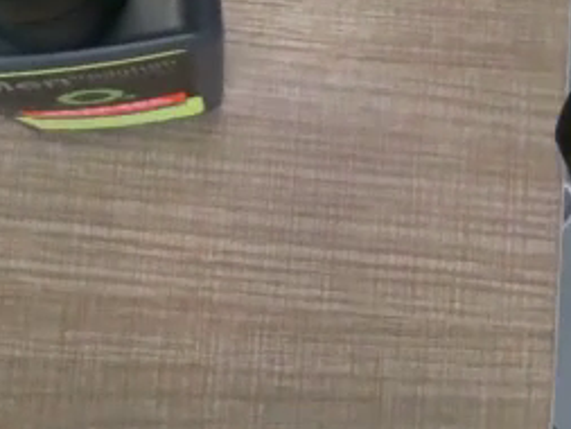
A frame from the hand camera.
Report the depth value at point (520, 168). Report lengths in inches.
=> 9.8 inches
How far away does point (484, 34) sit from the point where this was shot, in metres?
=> 0.250 metres
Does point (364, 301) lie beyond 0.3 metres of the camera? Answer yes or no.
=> no
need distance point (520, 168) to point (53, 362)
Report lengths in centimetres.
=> 16.3 centimetres
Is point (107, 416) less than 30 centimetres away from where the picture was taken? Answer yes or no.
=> yes
